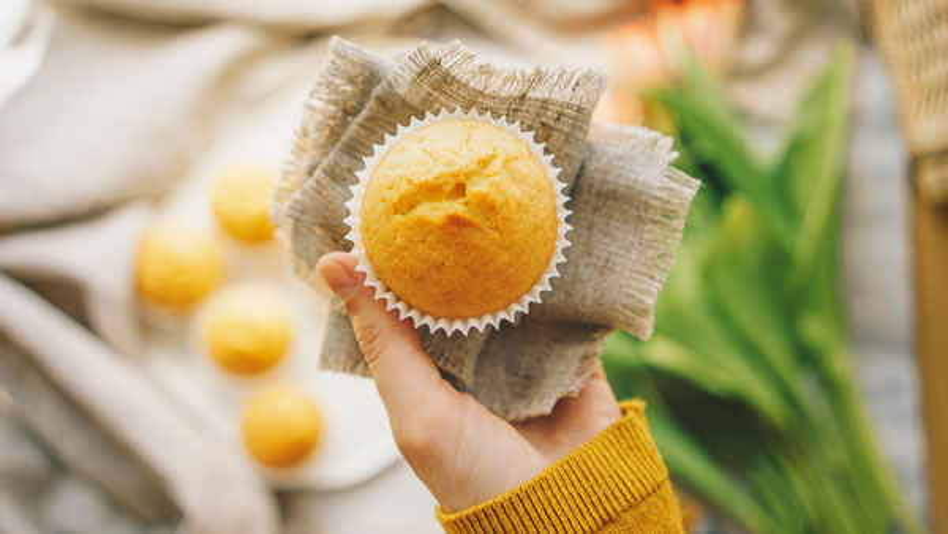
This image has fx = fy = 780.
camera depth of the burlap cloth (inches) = 10.4
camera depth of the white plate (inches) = 17.4
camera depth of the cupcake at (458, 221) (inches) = 8.8
